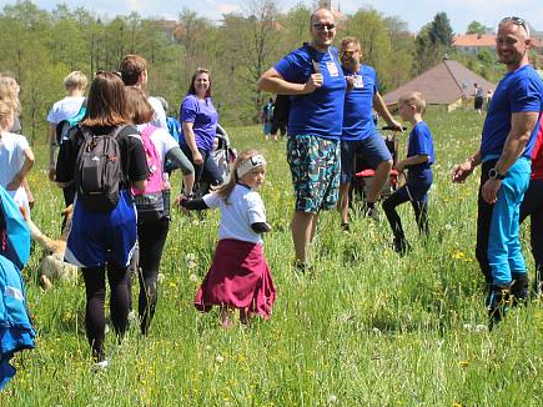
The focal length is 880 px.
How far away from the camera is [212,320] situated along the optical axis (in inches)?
246

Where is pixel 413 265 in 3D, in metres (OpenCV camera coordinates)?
(1.20, 0.52, 7.57)

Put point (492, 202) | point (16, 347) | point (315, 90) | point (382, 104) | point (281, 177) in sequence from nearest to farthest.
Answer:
1. point (16, 347)
2. point (492, 202)
3. point (315, 90)
4. point (382, 104)
5. point (281, 177)

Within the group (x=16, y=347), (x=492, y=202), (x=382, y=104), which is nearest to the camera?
(x=16, y=347)

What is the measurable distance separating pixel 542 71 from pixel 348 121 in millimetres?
2693

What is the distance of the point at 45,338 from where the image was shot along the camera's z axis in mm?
6118

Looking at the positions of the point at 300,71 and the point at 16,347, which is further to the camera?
the point at 300,71

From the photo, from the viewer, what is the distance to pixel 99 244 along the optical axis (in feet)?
17.8

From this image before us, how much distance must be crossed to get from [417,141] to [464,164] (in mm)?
2752

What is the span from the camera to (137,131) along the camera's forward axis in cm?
560

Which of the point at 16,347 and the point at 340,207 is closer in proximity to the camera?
the point at 16,347

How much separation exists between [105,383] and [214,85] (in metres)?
67.6

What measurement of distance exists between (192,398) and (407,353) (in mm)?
1327

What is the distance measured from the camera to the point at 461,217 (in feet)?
31.5

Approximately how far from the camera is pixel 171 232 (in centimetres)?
926

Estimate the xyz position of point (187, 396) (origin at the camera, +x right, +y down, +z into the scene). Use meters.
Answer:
(-0.44, 1.02, 4.62)

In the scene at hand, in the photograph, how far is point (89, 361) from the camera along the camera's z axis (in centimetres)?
533

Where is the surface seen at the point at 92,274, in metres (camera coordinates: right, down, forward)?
(-1.13, 0.45, 5.49)

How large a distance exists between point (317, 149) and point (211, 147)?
3352 millimetres

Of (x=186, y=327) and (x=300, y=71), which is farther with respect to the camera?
(x=300, y=71)

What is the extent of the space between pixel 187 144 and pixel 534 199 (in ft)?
15.4

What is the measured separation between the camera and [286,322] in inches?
239

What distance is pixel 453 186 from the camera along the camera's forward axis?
489 inches
